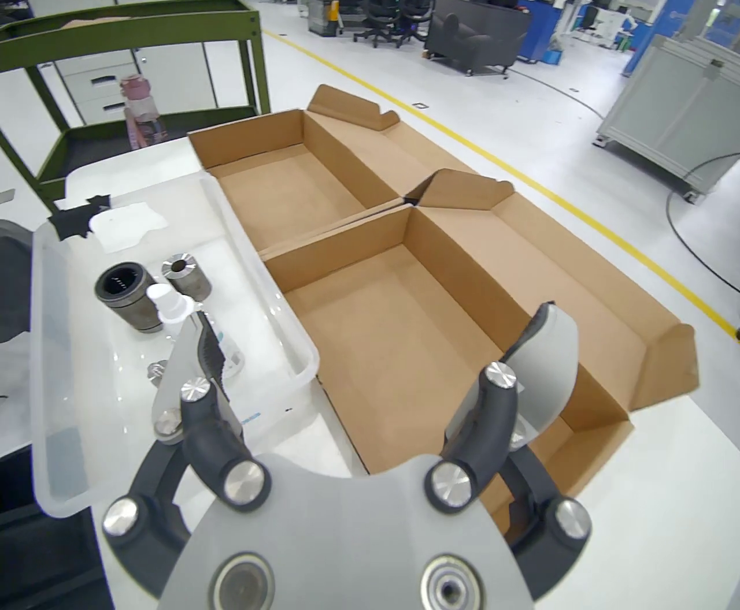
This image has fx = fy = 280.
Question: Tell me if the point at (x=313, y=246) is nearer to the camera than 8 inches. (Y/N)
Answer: N.

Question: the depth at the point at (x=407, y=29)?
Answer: ~127.2 inches.

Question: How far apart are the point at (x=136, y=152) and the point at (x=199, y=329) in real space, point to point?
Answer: ~25.1 inches.

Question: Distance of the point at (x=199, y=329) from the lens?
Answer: ~4.0 inches.

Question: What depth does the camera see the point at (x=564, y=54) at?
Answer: ~169.1 inches.

